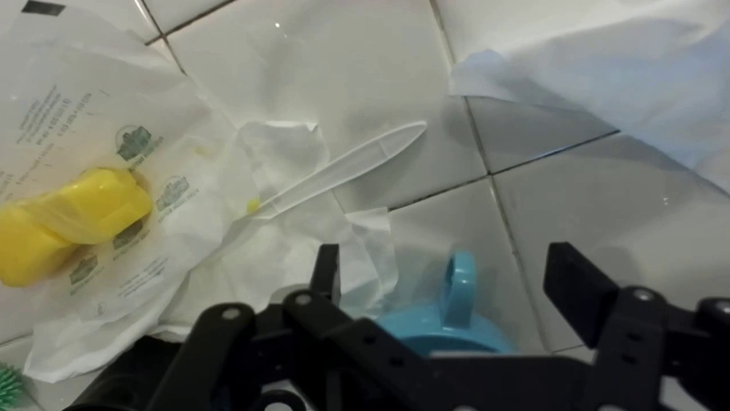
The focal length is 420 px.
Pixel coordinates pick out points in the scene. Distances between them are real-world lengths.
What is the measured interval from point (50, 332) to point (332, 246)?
0.578 ft

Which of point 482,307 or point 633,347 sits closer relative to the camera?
point 633,347

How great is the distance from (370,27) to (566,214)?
0.398 ft

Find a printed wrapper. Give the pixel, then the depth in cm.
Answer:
(188, 234), 19.8 cm

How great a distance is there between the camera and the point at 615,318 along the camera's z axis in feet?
0.324

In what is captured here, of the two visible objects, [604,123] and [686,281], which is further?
[686,281]

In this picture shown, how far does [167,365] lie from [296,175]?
0.401ft

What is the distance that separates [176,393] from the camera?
83mm

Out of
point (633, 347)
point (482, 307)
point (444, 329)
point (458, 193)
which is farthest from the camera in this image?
point (482, 307)

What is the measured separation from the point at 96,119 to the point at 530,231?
0.208 m

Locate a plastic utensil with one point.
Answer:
[351,166]

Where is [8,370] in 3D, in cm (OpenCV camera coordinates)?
(-23.6, 10.6, 27.5)

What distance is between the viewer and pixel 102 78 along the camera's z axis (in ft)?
0.585

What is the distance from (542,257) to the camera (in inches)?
8.05

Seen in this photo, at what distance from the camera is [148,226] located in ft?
0.684

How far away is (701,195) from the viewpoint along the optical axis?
0.185m

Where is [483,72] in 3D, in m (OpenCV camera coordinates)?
(0.046, -0.054, 0.166)

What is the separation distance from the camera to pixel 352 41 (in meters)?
0.175

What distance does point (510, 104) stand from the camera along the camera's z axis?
0.179 m
